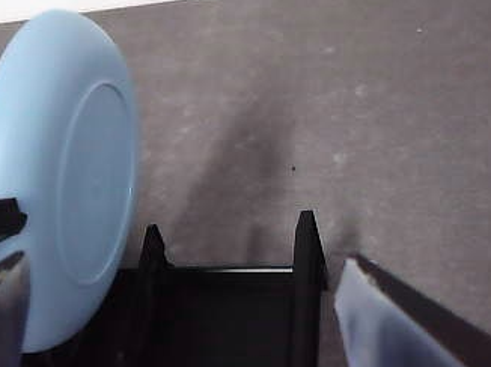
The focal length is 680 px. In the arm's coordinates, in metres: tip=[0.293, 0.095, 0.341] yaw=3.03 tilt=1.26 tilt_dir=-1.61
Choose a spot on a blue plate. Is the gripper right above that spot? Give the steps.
Blue plate: at (62, 178)
Spot straight below the gripper: below the image
Error right in the image ≈ -0.099 m
Error up in the image ≈ 0.185 m
Image right, in the arm's axes = (cos(yaw), sin(yaw)) = (cos(3.03), sin(3.03)) = (-0.994, 0.111)
Image up, in the arm's axes = (-sin(yaw), cos(yaw)) = (-0.111, -0.994)
Move = error right × image right + error up × image up = -0.099 × (-0.994, 0.111) + 0.185 × (-0.111, -0.994) = (0.078, -0.195) m
New position = tip + move = (0.293, 0.095) + (0.078, -0.195) = (0.371, -0.100) m
Distance to move = √(0.078² + (-0.195)²) = 0.210 m
Lined up (within 0.02 m)? 0.210 ≥ 0.02, so no
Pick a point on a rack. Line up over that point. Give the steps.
Rack: at (220, 343)
Spot straight below the gripper: below the image
Error right in the image ≈ -0.046 m
Error up in the image ≈ 0.192 m
Image right, in the arm's axes = (cos(yaw), sin(yaw)) = (cos(3.03), sin(3.03)) = (-0.994, 0.111)
Image up, in the arm's axes = (-sin(yaw), cos(yaw)) = (-0.111, -0.994)
Move = error right × image right + error up × image up = -0.046 × (-0.994, 0.111) + 0.192 × (-0.111, -0.994) = (0.024, -0.196) m
New position = tip + move = (0.293, 0.095) + (0.024, -0.196) = (0.317, -0.101) m
Distance to move = √(0.024² + (-0.196)²) = 0.197 m
Already lined up (within 0.02 m)? 0.197 ≥ 0.02, so no
